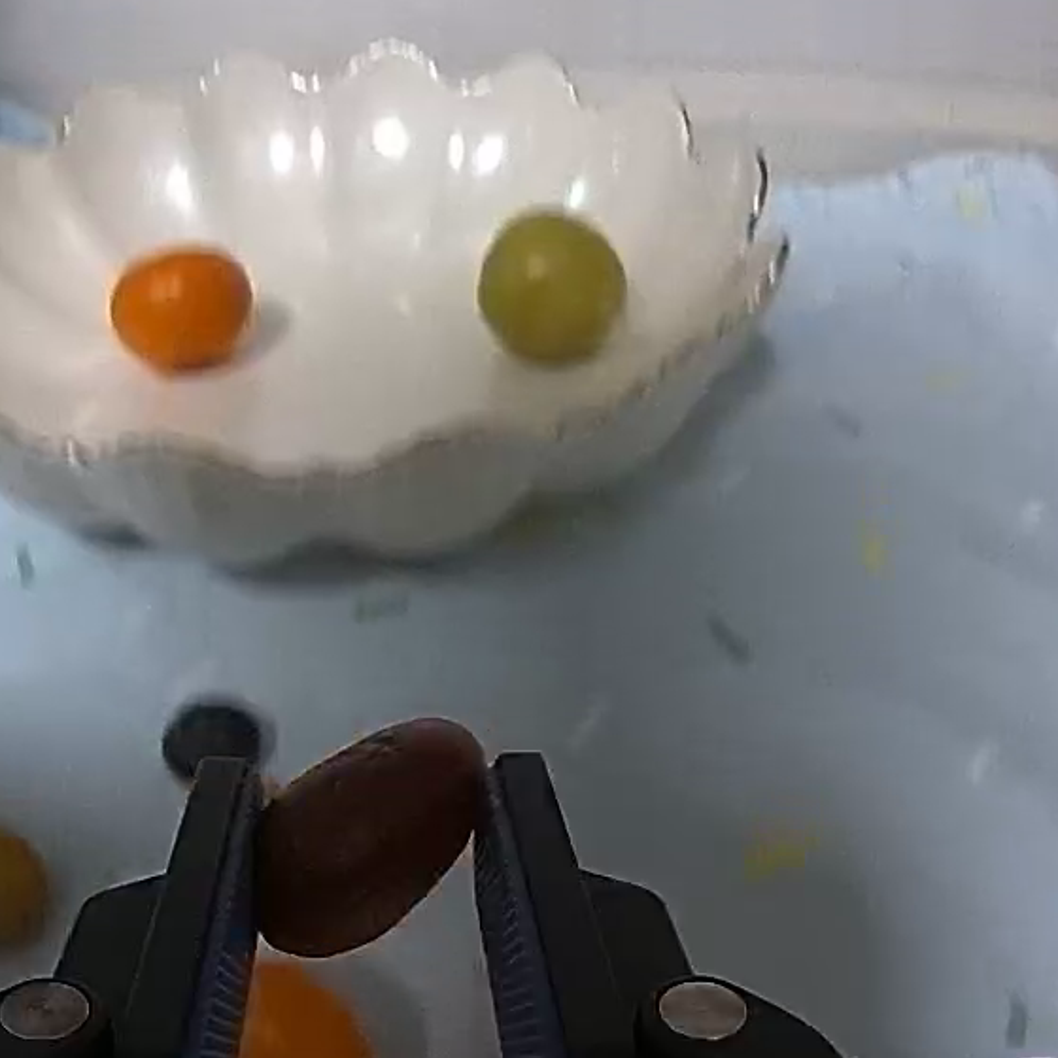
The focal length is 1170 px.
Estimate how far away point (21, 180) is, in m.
0.417
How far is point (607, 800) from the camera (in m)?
0.248
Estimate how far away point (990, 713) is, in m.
0.254
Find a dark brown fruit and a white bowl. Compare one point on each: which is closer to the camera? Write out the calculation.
Dark brown fruit: at (367, 839), depth ≈ 11.9 cm
White bowl: at (354, 477), depth ≈ 25.0 cm
Compare the depths: 11.9 < 25.0
Closer to the camera: dark brown fruit
